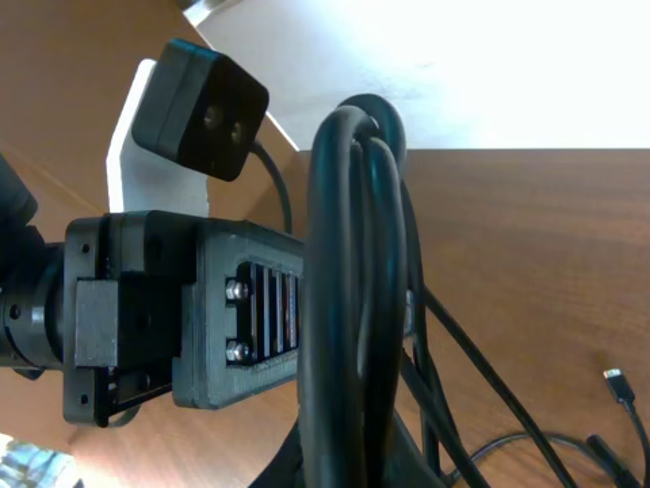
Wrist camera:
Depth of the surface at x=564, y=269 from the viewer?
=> About 498 millimetres
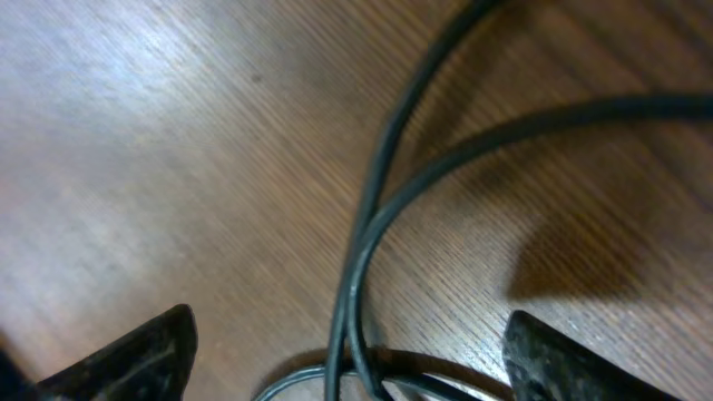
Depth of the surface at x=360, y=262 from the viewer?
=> About 114 millimetres
